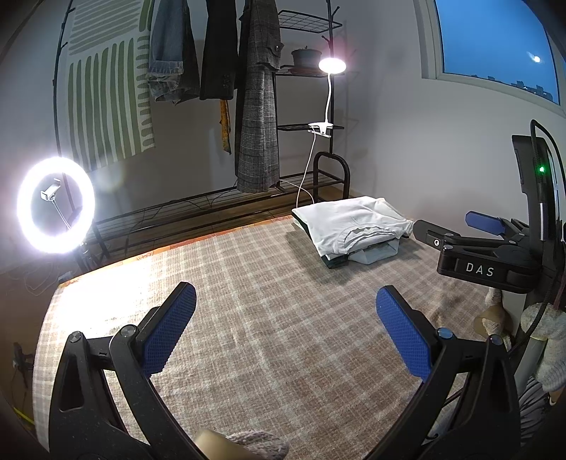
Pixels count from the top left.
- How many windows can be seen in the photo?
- One window can be seen.
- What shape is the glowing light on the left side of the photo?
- It is a round ring with an open middle.
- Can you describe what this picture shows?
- A robot's black gripper fingers with blue pads reach over a surface covered in checked cloth, with a pile of folded fabric on it, clothes hanging on a rack behind, bright lamps and another robot arm on the right.
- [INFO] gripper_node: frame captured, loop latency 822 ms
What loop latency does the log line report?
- The log line reports a loop latency of 822 ms.
- From the camera, how far is the checked blanket @ [265, 301]? In millimetres, please. Reply in plain English.
- I'd say 380 millimetres.
